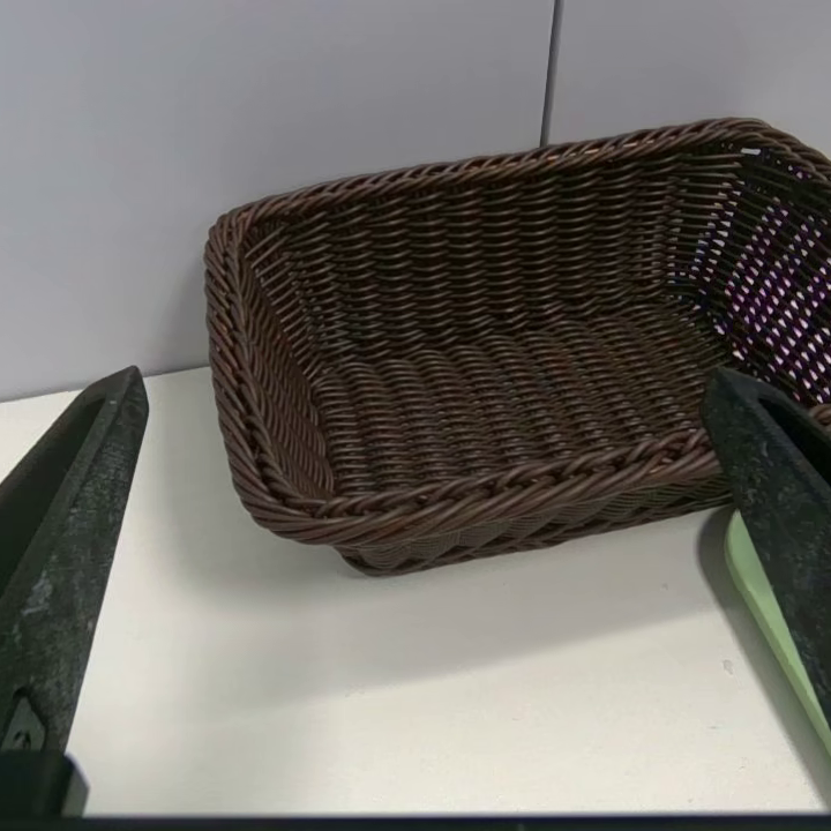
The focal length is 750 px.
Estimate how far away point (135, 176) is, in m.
0.355
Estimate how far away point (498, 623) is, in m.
0.321
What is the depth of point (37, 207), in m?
0.357
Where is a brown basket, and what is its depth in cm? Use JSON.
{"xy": [484, 309], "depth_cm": 41.6}
